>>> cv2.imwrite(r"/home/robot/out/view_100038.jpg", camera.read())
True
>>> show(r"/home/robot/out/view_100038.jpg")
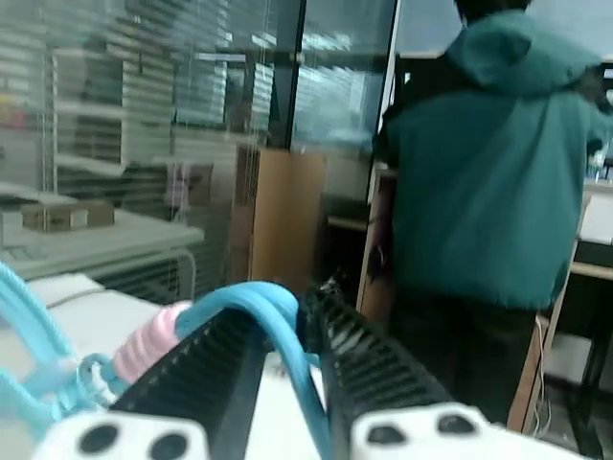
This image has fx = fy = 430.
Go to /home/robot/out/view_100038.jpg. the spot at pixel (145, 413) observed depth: 7.9 centimetres
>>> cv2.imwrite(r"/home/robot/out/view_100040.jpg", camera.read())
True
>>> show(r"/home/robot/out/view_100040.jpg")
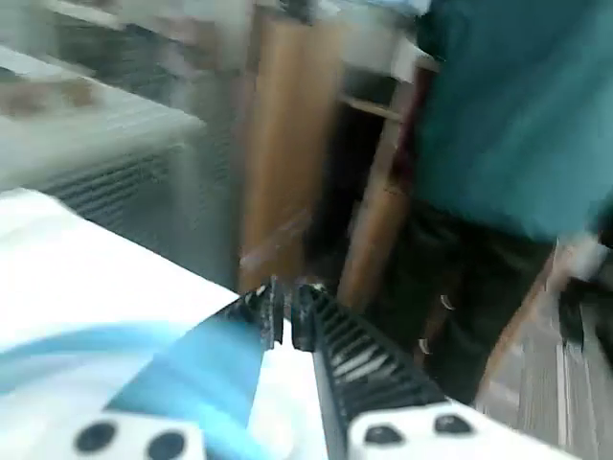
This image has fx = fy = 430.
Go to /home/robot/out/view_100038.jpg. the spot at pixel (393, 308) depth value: 117.0 centimetres
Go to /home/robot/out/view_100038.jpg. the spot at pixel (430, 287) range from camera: 103.4 centimetres
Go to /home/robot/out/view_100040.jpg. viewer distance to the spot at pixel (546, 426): 138.5 centimetres
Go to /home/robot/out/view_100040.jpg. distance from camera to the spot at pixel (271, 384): 44.2 centimetres
